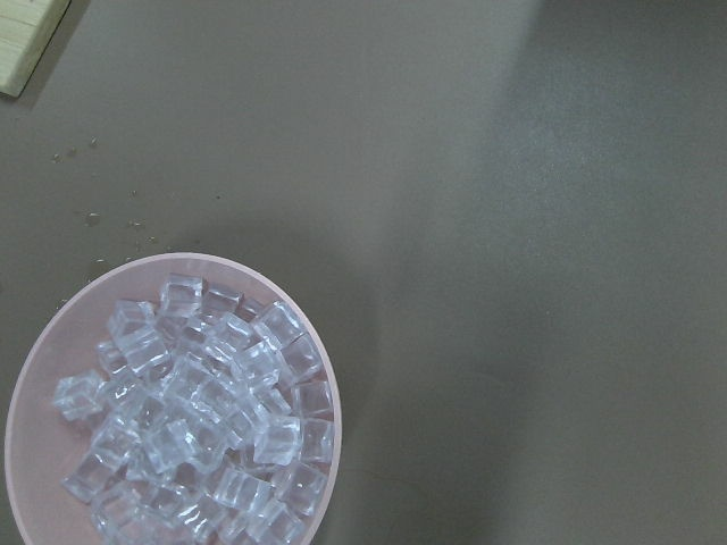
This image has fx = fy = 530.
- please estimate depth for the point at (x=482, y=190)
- I'd estimate 384 millimetres.
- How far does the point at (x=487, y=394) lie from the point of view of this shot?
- Its depth is about 354 millimetres.
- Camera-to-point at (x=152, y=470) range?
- About 321 millimetres from the camera.
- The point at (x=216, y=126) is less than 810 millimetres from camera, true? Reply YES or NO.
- YES
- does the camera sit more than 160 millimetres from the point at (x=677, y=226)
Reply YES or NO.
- YES
